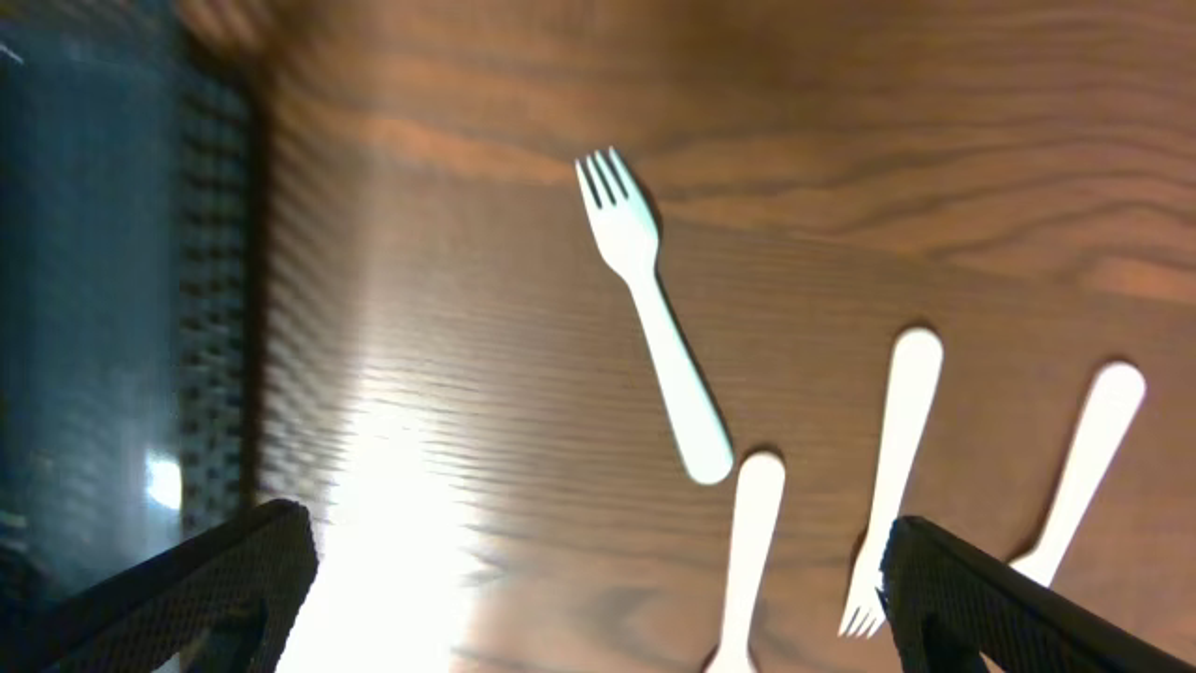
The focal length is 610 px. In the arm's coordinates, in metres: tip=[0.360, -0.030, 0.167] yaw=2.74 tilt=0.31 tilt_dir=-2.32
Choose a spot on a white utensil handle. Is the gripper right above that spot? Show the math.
White utensil handle: at (703, 445)
Spot straight below the gripper: (550, 354)
Offset right in the picture ≈ 0.073 m
Offset up in the picture ≈ -0.044 m
Picture right, in the arm's axes = (cos(yaw), sin(yaw)) = (cos(2.74), sin(2.74)) = (-0.920, 0.391)
Picture up, in the arm's axes = (-sin(yaw), cos(yaw)) = (-0.391, -0.920)
Move = offset right · picture right + offset up · picture up = 0.073 · (-0.920, 0.391) + (-0.044) · (-0.391, -0.920) = (-0.050, 0.069) m
Goal = tip + move = (0.360, -0.030) + (-0.050, 0.069) = (0.310, 0.039) m
Length of the move = √((-0.050)² + 0.069²) = 0.085 m
Lined up (within 0.02 m)? 0.085 ≥ 0.02, so no
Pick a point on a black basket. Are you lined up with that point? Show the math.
Black basket: at (131, 120)
Spot straight below the gripper: (550, 354)
Offset right in the picture ≈ -0.171 m
Offset up in the picture ≈ 0.100 m
Picture right, in the arm's axes = (cos(yaw), sin(yaw)) = (cos(2.74), sin(2.74)) = (-0.920, 0.391)
Picture up, in the arm's axes = (-sin(yaw), cos(yaw)) = (-0.391, -0.920)
Move = offset right · picture right + offset up · picture up = -0.171 · (-0.920, 0.391) + 0.100 · (-0.391, -0.920) = (0.118, -0.159) m
Goal = tip + move = (0.360, -0.030) + (0.118, -0.159) = (0.478, -0.189) m
Length of the move = √(0.118² + (-0.159)²) = 0.198 m
Lined up (within 0.02 m)? 0.198 ≥ 0.02, so no
